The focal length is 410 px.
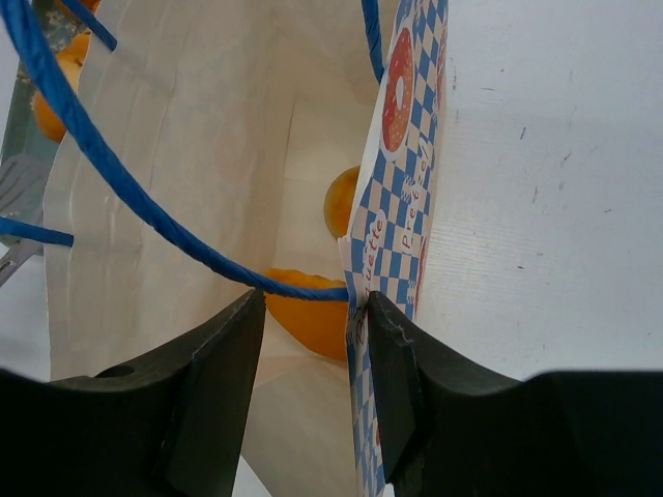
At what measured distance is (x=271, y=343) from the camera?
1.315ft

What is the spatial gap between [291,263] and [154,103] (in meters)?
0.23

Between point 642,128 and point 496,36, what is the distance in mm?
158

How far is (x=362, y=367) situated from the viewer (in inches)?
6.09

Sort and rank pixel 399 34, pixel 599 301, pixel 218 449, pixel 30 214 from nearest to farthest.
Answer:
1. pixel 218 449
2. pixel 399 34
3. pixel 599 301
4. pixel 30 214

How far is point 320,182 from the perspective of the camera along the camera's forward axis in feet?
1.33

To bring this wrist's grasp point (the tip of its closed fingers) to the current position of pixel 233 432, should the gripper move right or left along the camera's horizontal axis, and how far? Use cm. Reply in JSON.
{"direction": "left", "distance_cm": 1.9}

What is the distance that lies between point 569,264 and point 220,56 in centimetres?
33.5

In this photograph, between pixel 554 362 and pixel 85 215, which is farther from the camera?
pixel 554 362

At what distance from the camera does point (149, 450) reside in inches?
2.38

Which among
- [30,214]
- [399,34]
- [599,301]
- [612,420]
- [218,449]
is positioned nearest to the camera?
[612,420]

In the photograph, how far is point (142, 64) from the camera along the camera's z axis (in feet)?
0.55

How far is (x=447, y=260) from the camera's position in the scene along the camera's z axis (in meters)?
0.39

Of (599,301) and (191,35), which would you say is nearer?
(191,35)

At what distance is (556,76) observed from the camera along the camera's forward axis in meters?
0.38

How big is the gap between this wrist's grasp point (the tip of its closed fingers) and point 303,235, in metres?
0.26

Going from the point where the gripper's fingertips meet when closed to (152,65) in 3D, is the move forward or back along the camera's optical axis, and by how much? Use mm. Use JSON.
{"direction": "forward", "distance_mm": 27}

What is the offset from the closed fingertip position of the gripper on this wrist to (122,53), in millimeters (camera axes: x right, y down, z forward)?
(-75, -94, 6)

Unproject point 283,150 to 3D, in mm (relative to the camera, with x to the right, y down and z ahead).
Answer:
(-48, -104, 405)

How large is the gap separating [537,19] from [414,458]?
44.8 centimetres

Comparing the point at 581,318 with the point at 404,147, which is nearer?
the point at 404,147

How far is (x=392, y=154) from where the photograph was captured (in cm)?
17.1

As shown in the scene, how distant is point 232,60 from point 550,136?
29.5 cm

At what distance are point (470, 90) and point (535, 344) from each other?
24.7cm

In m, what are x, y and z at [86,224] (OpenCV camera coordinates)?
(-0.102, -0.013, 0.167)

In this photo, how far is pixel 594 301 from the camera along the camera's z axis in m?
0.36

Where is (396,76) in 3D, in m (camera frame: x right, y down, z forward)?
(0.025, -0.071, 0.160)
